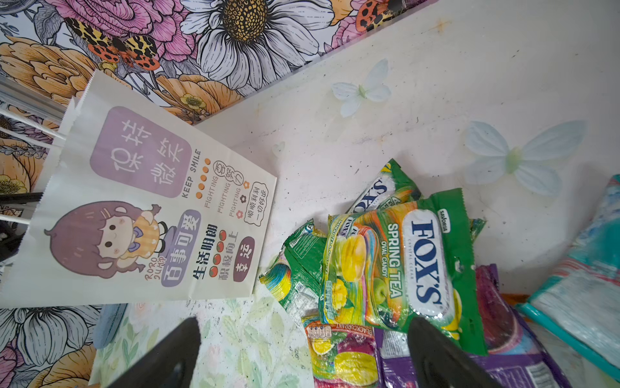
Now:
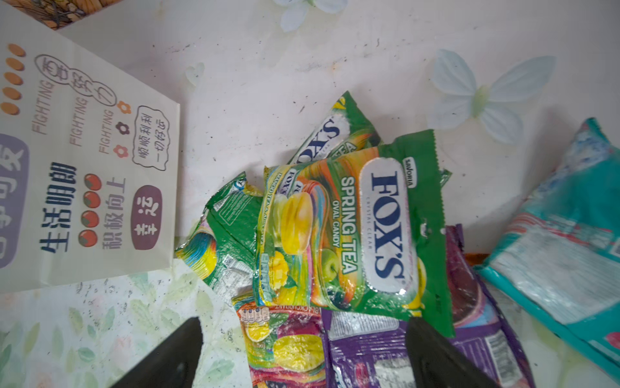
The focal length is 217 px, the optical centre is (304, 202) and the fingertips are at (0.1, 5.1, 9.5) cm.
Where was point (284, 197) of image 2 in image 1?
[344, 238]
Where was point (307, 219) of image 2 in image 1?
[362, 254]
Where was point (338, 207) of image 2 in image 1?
[385, 246]
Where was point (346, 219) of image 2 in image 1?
[392, 255]
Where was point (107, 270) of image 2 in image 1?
[217, 294]
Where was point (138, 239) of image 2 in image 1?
[236, 274]
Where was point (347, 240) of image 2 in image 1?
[393, 272]
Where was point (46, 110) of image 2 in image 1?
[212, 193]
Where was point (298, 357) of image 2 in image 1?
[355, 372]
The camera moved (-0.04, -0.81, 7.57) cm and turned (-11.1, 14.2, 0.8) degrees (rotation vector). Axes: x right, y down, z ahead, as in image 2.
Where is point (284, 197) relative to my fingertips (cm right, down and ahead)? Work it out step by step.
Match in image 1: (344, 238)
Lens distortion: small
Corrected for the turn = (344, 238) rotated by (11.1, -14.2, -0.8) degrees = (290, 195)
Parallax in x = 290 - 284 = 6 px, too small to triangulate
Depth ~ 20.1 cm
Right of the camera = (x - centre x) * depth / focal length = (284 - 304) * 20.1 / 217 = -1.9 cm
Down from the camera = (y - centre y) * depth / focal length = (197 - 202) * 20.1 / 217 = -0.5 cm
Offset = (right, down, depth) - fingertips = (-1.9, -0.5, 20.1) - (0.1, 5.1, 9.5) = (-2.0, -5.6, 10.6) cm
If I closed now, would that point be between the fingertips? no
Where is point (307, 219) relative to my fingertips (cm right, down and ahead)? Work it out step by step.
Match in image 1: (362, 254)
Lens distortion: small, but non-square pixels can throw off triangulation
Depth ~ 18.7 cm
Right of the camera ~ 0.3 cm
Down from the camera ~ 1.3 cm
Offset = (right, down, depth) - fingertips = (0.3, 1.3, 18.7) - (0.1, 5.1, 9.5) = (0.2, -3.8, 9.2) cm
If I closed now, would that point be between the fingertips? no
